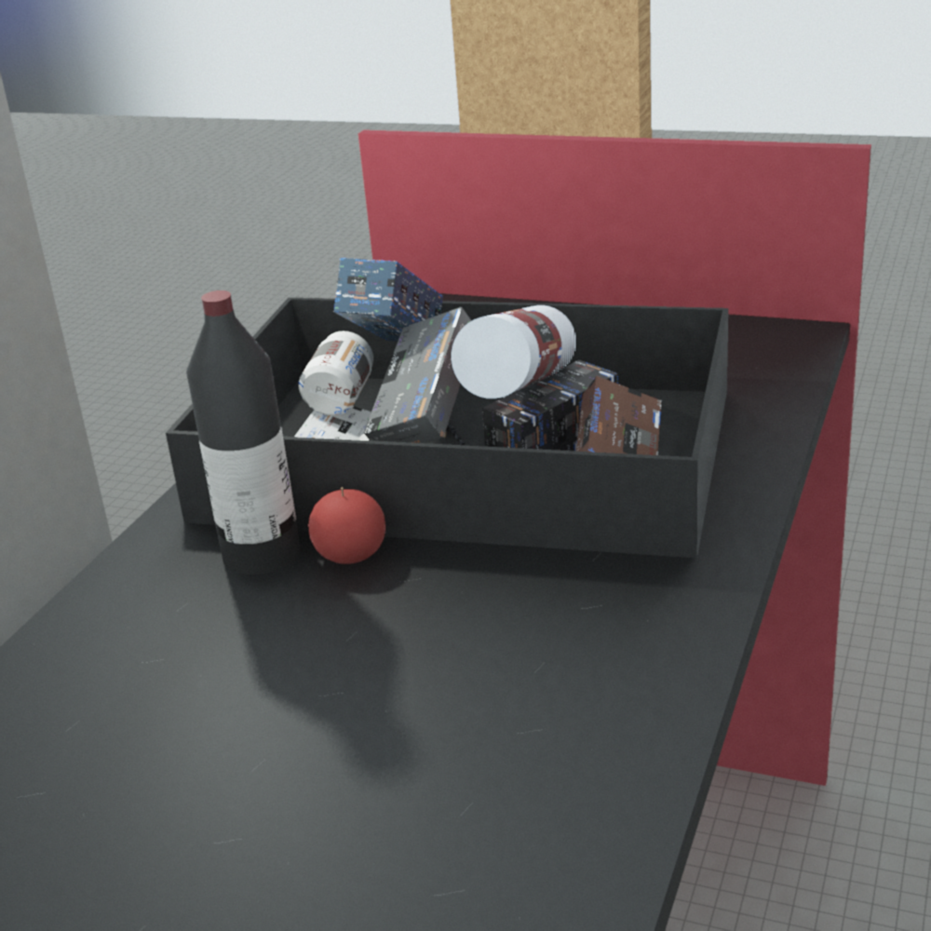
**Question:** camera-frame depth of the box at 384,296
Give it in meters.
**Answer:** Depth: 1.61 m.

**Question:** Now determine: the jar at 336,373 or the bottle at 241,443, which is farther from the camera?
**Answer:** I'd go with the jar.

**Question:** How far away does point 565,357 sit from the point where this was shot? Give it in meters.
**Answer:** Around 1.63 m.

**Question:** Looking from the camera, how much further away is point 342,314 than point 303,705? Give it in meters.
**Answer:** It's 0.34 m deeper.

